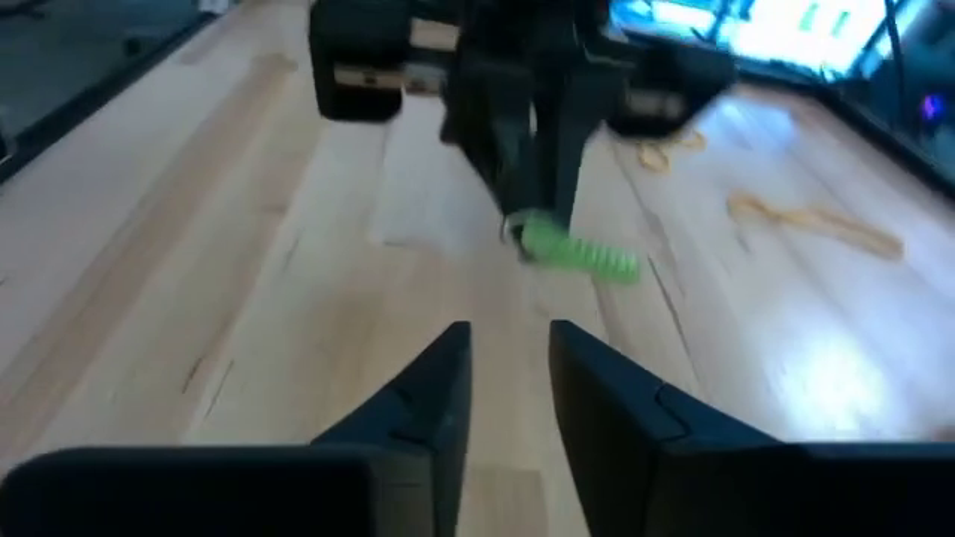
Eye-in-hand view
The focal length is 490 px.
Question: What depth would a depth sensor at the camera report for the green coil?
a) 89 millimeters b) 194 millimeters c) 423 millimeters d) 920 millimeters
Answer: b

Question: Tell me the sideways distance I'd have to cover to line up with the green coil.
a) left: 22 millimeters b) right: 22 millimeters
Answer: b

